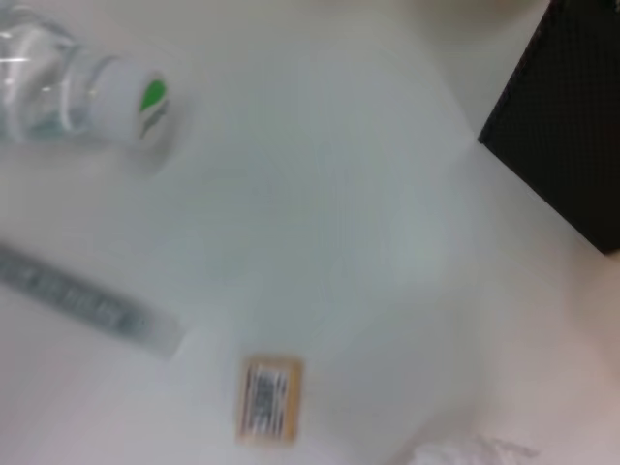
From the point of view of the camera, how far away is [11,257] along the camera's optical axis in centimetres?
24.4

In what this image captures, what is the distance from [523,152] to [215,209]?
124 millimetres

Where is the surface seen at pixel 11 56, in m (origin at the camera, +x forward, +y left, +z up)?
(0.213, 0.110, 0.064)

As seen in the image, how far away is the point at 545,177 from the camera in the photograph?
0.223 m

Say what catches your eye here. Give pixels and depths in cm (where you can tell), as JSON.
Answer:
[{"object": "glue", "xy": [77, 294], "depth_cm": 23.6}, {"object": "eraser", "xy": [269, 398], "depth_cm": 22.4}, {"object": "white paper ball", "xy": [464, 451]}]

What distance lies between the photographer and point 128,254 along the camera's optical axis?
0.808 ft

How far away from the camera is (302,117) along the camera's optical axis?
0.252m

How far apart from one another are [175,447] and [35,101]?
0.142m

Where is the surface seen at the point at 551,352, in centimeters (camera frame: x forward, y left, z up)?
(22.8, -9.1, -4.6)

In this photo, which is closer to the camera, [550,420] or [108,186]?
[550,420]

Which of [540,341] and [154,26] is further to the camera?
[154,26]

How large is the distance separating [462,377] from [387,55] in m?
0.137

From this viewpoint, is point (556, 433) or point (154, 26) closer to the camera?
point (556, 433)

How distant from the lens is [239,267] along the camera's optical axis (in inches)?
9.52

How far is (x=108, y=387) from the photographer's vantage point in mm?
237

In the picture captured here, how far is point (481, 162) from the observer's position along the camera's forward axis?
0.243 meters

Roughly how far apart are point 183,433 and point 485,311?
12.8cm

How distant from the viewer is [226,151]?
0.825 feet
